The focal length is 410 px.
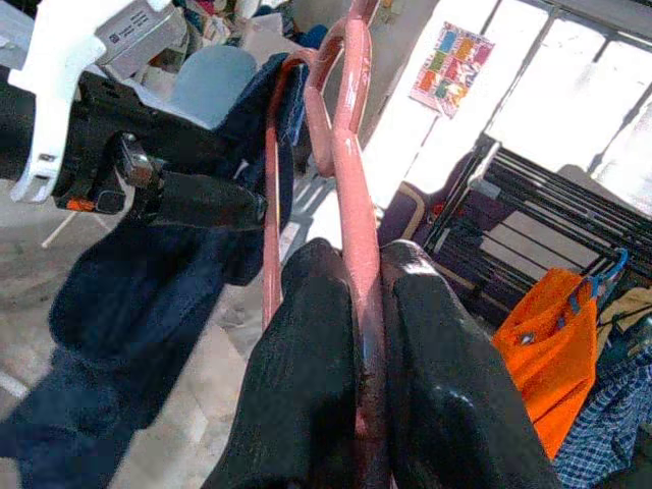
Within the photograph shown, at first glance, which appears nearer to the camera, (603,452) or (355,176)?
(355,176)

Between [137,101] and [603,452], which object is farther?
[603,452]

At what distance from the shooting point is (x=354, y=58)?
10.7 centimetres

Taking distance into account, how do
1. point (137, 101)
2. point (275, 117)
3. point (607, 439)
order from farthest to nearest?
point (607, 439), point (275, 117), point (137, 101)

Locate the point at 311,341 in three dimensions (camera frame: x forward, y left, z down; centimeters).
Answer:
(6.2, 0.3, 1.5)

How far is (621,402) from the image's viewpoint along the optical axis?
0.654 metres

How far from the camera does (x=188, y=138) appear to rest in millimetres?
217

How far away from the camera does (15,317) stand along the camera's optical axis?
0.962 meters

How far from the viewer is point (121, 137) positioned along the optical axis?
0.580 feet

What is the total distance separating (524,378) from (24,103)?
0.828 m

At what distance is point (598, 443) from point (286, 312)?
86.0 centimetres

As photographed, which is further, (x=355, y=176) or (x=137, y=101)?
(x=137, y=101)

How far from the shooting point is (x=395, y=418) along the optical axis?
0.064 m

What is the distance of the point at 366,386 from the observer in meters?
0.070

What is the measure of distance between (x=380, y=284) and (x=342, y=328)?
0.020 meters

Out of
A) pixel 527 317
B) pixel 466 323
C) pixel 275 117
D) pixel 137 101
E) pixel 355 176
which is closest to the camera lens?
pixel 466 323

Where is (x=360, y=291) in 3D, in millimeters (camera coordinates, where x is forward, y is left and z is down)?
(79, -6, 10)

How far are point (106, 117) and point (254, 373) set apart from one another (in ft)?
0.510

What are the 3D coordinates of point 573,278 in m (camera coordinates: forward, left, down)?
(0.823, -0.488, 0.076)

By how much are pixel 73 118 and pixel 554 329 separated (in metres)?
0.853

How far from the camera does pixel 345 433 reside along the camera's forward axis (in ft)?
0.196

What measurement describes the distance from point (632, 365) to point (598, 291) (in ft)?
0.451

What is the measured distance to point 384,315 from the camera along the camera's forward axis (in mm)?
76
